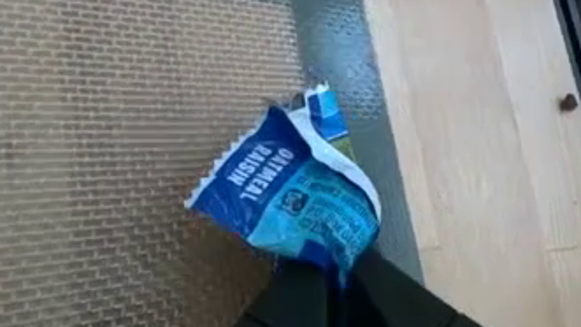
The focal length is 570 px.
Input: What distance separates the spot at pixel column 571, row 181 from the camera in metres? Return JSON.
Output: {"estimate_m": 0.197}
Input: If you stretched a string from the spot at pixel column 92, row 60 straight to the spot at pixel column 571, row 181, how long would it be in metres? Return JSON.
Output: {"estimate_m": 0.163}
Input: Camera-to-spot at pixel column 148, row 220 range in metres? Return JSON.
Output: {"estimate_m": 0.111}
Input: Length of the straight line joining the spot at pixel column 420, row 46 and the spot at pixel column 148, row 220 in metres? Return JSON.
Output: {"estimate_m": 0.102}
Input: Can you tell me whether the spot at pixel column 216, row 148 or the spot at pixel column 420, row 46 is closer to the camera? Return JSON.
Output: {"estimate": "spot at pixel column 216, row 148"}
